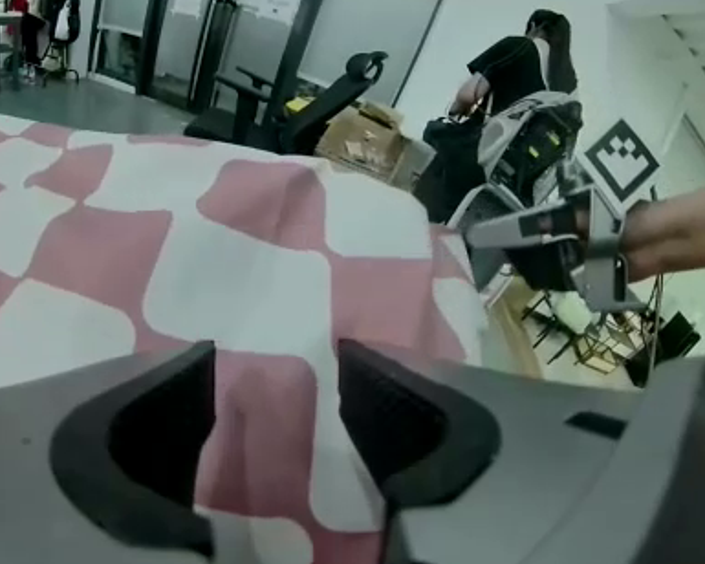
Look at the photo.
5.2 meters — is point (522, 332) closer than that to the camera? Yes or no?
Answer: Yes
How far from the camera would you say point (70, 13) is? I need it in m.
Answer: 0.89
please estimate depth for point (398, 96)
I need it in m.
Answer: 1.99
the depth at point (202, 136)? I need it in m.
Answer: 0.98
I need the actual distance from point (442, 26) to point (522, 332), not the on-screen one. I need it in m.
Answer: 2.49
